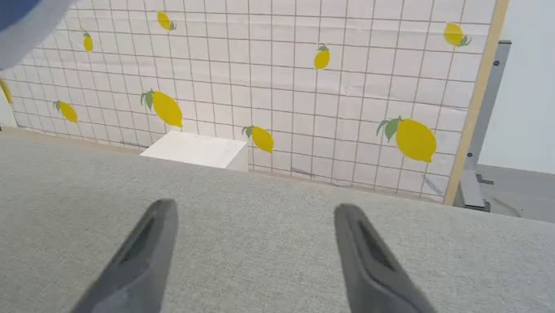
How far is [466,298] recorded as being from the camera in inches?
10.48

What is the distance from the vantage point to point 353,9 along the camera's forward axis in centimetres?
76.3

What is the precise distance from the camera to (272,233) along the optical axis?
323 mm

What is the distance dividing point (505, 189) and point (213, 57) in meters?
0.75

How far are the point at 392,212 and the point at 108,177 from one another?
0.28 metres

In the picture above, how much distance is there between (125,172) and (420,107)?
0.59m

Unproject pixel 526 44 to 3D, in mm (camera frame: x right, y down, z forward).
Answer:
(506, -229, 867)

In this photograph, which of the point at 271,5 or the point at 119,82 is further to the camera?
the point at 119,82

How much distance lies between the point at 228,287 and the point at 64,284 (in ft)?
0.38

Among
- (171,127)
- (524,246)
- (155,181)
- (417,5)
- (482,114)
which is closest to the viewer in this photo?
(524,246)

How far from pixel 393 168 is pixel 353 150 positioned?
0.09 meters

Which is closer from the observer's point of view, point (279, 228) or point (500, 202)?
point (279, 228)

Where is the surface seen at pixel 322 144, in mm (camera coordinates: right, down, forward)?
(98, -25, 908)

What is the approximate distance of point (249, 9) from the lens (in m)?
0.82

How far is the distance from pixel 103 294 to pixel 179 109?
3.088 feet

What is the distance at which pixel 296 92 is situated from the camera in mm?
868

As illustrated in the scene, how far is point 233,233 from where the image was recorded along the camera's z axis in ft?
1.05

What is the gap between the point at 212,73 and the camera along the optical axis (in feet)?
2.98

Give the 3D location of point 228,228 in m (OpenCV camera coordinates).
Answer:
(-0.041, 0.059, 0.327)

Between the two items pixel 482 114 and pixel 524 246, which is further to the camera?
pixel 482 114

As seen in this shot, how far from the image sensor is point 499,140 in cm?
96.7

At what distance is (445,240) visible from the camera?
0.33 m

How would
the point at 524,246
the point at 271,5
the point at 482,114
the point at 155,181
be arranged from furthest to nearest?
1. the point at 482,114
2. the point at 271,5
3. the point at 155,181
4. the point at 524,246
